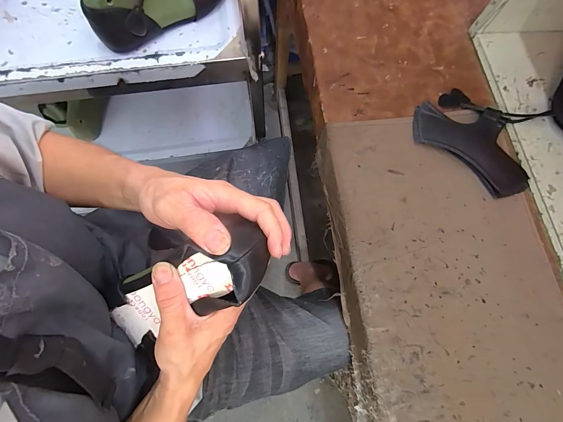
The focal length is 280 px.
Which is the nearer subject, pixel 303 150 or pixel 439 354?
pixel 439 354

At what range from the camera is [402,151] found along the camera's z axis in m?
0.437

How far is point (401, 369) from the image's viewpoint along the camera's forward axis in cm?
35.7

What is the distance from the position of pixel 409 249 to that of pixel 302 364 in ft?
0.796

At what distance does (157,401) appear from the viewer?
0.257 meters

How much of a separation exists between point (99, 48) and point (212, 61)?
0.181 meters

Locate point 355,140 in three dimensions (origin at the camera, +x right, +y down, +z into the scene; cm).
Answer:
(11.6, -11.0, 44.3)

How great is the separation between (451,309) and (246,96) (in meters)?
0.609

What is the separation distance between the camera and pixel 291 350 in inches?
17.54

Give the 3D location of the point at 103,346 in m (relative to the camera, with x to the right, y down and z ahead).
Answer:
(-0.160, 0.122, 0.254)

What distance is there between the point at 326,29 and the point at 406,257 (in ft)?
1.366

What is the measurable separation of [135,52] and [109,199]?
0.934 ft

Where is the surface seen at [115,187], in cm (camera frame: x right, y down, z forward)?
(-16.0, -2.3, 27.2)

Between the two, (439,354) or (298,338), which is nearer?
(439,354)

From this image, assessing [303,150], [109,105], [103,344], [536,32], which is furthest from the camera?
[303,150]

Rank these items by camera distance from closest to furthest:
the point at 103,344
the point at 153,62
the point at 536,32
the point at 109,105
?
the point at 103,344 < the point at 153,62 < the point at 536,32 < the point at 109,105

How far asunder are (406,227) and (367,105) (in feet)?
0.681

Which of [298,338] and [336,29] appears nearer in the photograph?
[298,338]

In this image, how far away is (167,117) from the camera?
2.392 feet

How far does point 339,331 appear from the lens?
45.1cm

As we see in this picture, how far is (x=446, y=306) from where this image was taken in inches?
14.98

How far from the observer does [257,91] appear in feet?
2.028

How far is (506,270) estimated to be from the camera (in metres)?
0.395
